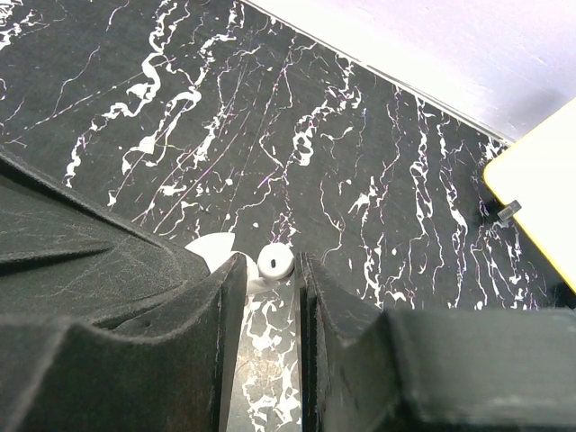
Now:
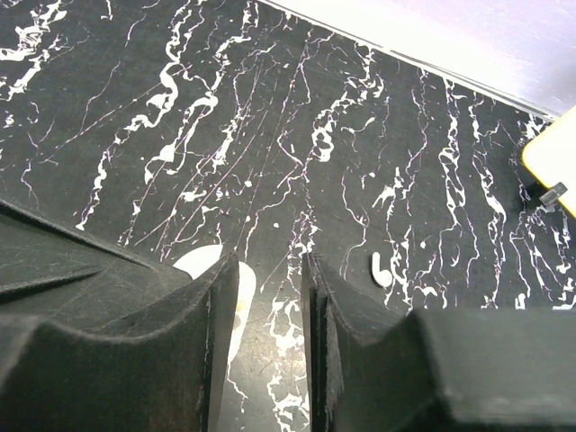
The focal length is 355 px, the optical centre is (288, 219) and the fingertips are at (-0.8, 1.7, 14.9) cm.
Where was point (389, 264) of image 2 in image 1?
[362, 268]
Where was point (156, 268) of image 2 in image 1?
[170, 249]
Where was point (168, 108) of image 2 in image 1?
[150, 99]
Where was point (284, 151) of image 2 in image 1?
[266, 152]
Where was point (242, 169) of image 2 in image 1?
[223, 167]
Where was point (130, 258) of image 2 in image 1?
[143, 237]
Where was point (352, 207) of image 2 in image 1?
[329, 212]
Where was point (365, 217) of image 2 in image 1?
[342, 222]
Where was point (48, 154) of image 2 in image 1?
[15, 134]
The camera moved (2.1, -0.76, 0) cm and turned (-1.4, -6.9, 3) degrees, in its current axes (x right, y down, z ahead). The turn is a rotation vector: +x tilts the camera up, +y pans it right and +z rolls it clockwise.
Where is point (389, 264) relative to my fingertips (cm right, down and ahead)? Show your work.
In image 1: (362, 268)
Lens distortion: small
Without the rotation = (362, 268) rotated by (1.4, 6.9, -3) degrees = (410, 255)
Disparity in x = 410 - 389 = 21 px
Pixels from centre = 410 - 288 = 122 px
Depth = (focal length * move right - pixels from centre * move ahead) / disparity = (355 * 2.1 - 122 * 0) / 21 = (745.5 - 0) / 21 = 745.5 / 21 = 35.5 cm
Right of the camera = (x - centre x) * depth / focal length = (389 - 288) * 35.5 / 355 = 10.1 cm
Down from the camera = (y - centre y) * depth / focal length = (264 - 219) * 35.5 / 355 = 4.5 cm
Offset = (right, down, depth) - fingertips = (10.1, 4.5, 35.5) - (-0.8, 1.7, 14.9) = (10.9, 2.8, 20.6) cm
Would closing now pinch that exact spot? no
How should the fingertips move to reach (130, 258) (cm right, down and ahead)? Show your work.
In image 1: (143, 237)
Lens distortion: small
Without the rotation = (143, 237) rotated by (1.4, 6.9, -3) degrees = (192, 234)
Disparity in x = 192 - 130 = 62 px
Pixels from centre = 192 - 288 = -96 px
Depth = (focal length * move right - pixels from centre * move ahead) / disparity = (355 * 2.1 - (-96) * 0) / 62 = (745.5 - 0) / 62 = 745.5 / 62 = 12.0 cm
Right of the camera = (x - centre x) * depth / focal length = (130 - 288) * 12.0 / 355 = -5.3 cm
Down from the camera = (y - centre y) * depth / focal length = (258 - 219) * 12.0 / 355 = 1.3 cm
Offset = (right, down, depth) - fingertips = (-5.3, 1.3, 12.0) - (-0.8, 1.7, 14.9) = (-4.5, -0.4, -2.9) cm
Would closing now pinch that exact spot? no
